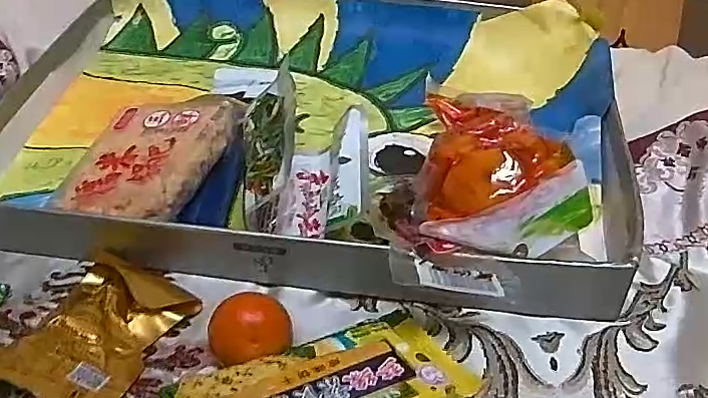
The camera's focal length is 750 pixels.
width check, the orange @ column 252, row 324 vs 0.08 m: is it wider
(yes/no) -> No
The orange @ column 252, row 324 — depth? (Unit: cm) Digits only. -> 29.6
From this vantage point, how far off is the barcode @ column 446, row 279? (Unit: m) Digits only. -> 0.272
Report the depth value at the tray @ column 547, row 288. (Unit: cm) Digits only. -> 30.3
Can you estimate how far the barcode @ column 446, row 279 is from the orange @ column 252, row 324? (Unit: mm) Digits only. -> 78
